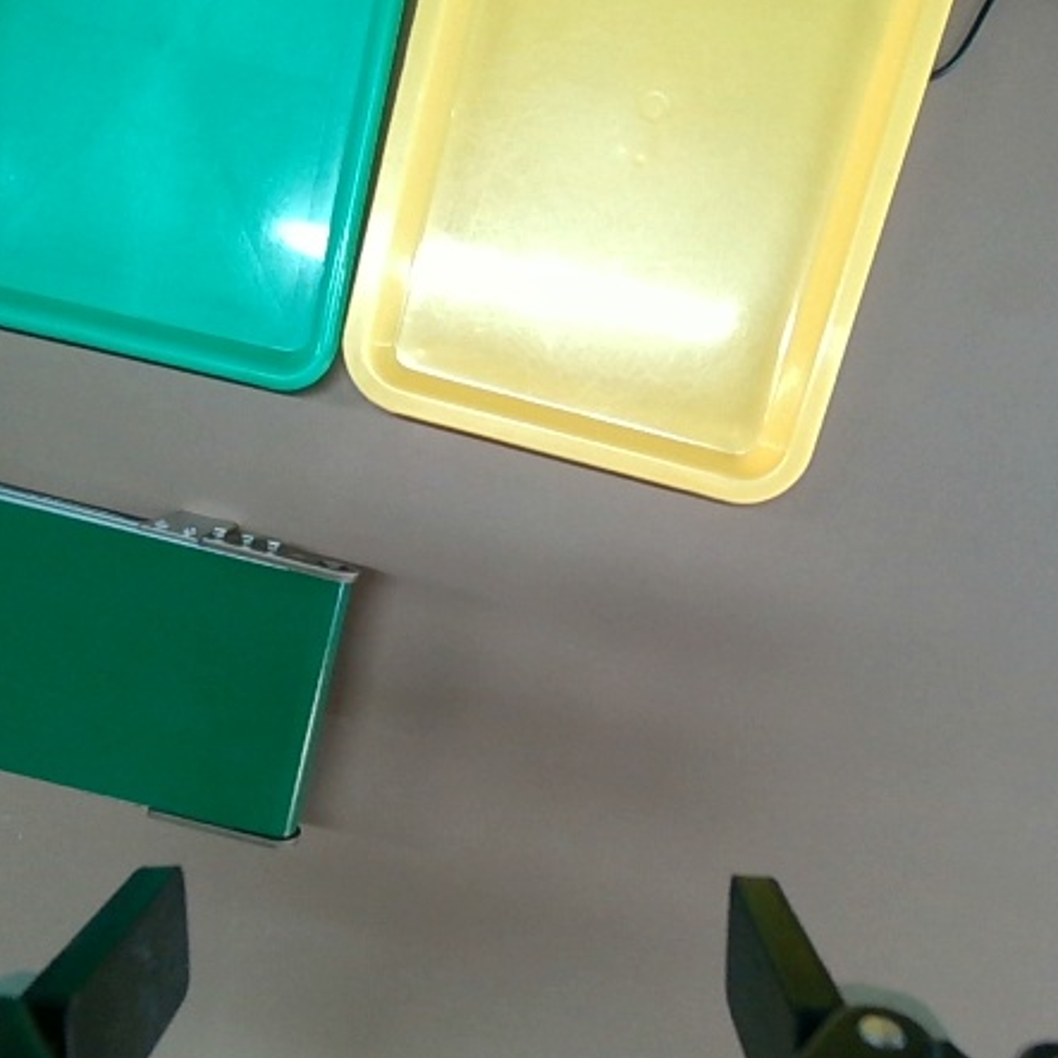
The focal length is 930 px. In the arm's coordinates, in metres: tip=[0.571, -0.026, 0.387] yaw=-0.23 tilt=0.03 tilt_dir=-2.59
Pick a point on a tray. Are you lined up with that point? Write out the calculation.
Tray: pixel (634, 185)
Going straight down, the gripper lands at: (517, 570)
Gap right in the image ≈ 0.068 m
Gap up in the image ≈ 0.216 m
Image right, in the arm's axes = (cos(yaw), sin(yaw)) = (cos(-0.23), sin(-0.23)) = (0.974, -0.228)
Image up, in the arm's axes = (-sin(yaw), cos(yaw)) = (0.228, 0.974)
Move = gap right × image right + gap up × image up = 0.068 × (0.974, -0.228) + 0.216 × (0.228, 0.974) = (0.115, 0.195) m
Target = tip + move = (0.571, -0.026) + (0.115, 0.195) = (0.686, 0.169) m
Length of the move = √(0.115² + 0.195²) = 0.226 m
Lined up (within 0.02 m)? 0.226 ≥ 0.02, so no
